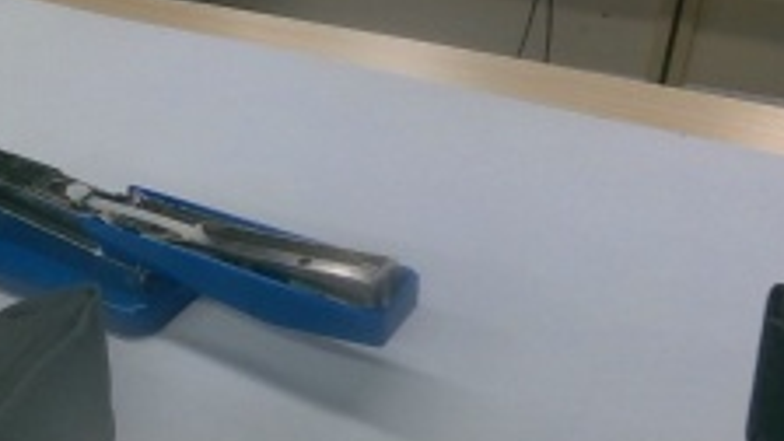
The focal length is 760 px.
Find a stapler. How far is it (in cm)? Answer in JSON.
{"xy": [22, 225], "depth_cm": 26.8}
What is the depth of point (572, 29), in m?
1.441
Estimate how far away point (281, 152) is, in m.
0.346
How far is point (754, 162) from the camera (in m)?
0.329
